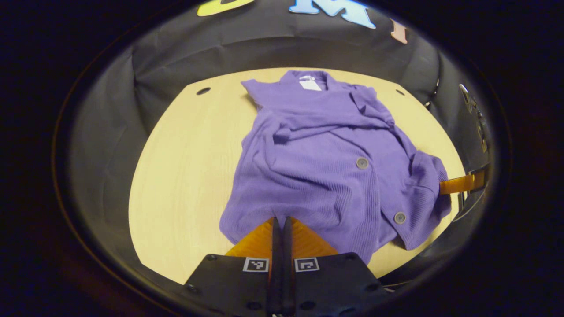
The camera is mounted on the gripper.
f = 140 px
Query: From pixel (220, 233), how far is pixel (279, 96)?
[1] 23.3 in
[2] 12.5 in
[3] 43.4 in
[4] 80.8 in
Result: [2]
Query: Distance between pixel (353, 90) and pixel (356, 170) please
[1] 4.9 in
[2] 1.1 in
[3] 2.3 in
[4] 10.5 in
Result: [4]
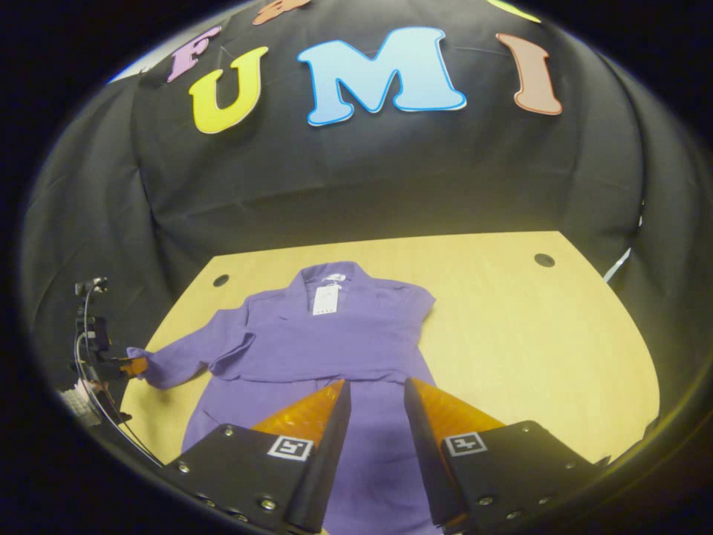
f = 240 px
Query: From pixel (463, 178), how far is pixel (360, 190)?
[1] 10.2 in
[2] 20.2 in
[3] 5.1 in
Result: [1]
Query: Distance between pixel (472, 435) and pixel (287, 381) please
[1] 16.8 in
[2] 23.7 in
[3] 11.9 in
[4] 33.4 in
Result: [3]
